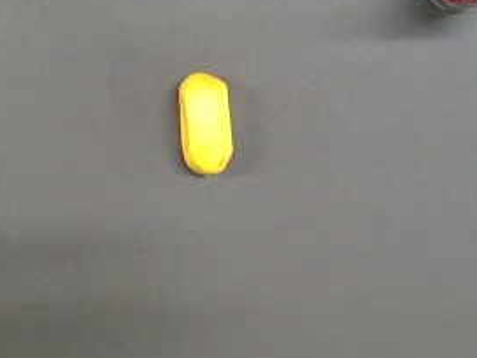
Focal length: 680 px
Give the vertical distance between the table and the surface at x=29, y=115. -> ~0 mm
